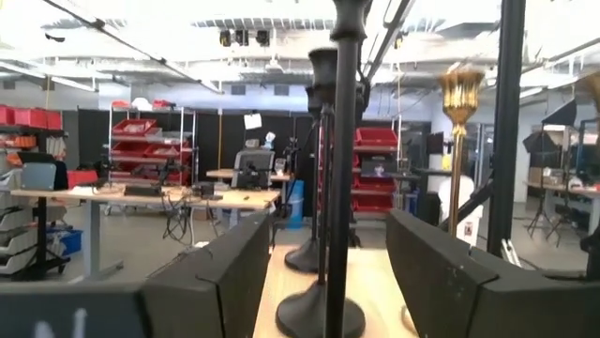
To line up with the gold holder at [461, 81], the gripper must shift right.
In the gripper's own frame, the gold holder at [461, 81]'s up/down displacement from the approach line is 43 mm up.
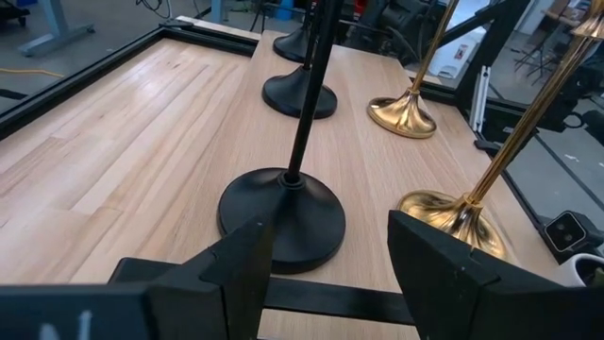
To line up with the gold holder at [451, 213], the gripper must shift right.
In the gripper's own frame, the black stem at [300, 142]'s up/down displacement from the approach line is 20 mm up.
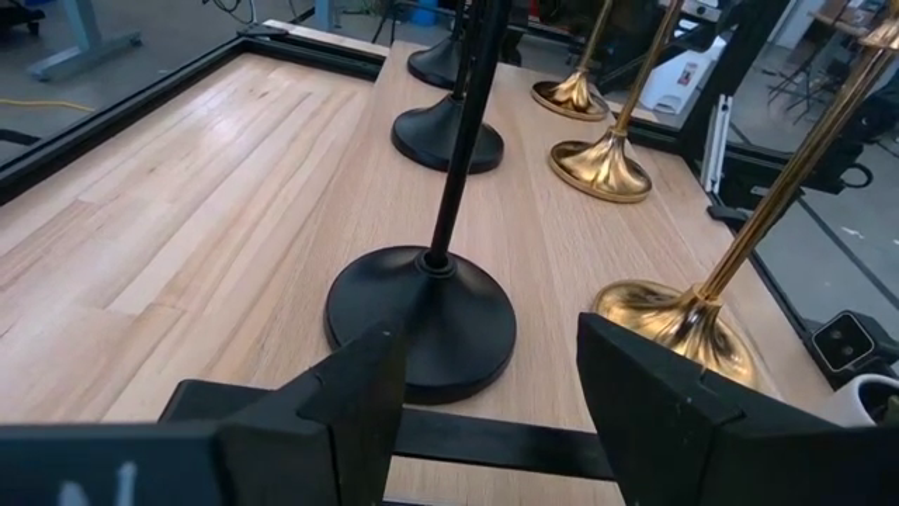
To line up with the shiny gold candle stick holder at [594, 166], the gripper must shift right.
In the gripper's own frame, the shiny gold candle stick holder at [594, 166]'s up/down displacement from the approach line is 13 mm up.
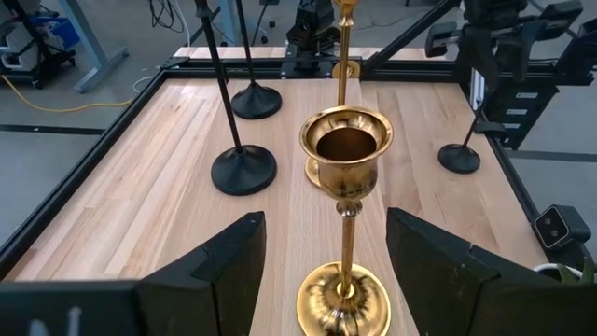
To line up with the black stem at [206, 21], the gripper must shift left.
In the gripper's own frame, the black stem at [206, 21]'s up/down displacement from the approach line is 82 mm up.
